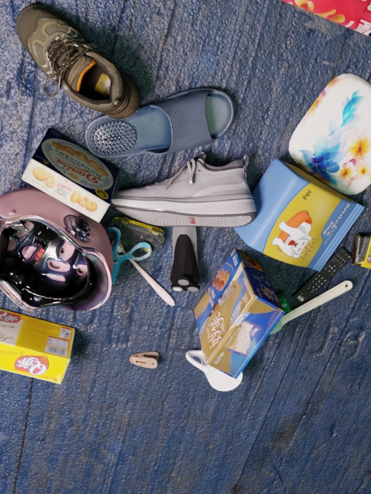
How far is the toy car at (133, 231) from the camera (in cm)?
116.7
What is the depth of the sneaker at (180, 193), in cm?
111.6
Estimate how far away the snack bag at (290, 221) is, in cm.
115.9
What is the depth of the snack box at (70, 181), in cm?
105.5
